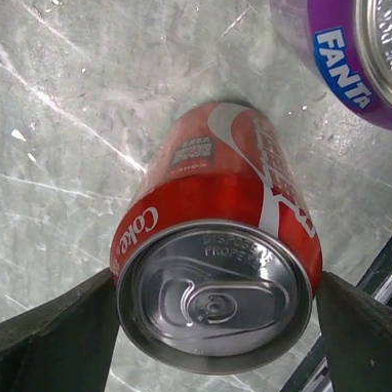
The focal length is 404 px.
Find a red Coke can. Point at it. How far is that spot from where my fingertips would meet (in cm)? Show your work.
Where the fingertips would meet: at (227, 278), depth ≈ 14.9 cm
Red Coke can: at (225, 215), depth ≈ 10.1 cm
Forward = object depth − fingertip depth = 10.1 − 14.9 = -4.8 cm
Right of the fingertips ≈ -0.1 cm
Down from the fingertips ≈ -2.2 cm
Straight-line distance = √(forward² + right² + down²) = √((-4.8)² + (-0.1)² + (-2.2)²) = 5.3 cm
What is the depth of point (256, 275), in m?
0.108
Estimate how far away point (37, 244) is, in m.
0.237
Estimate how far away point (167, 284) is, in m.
0.109
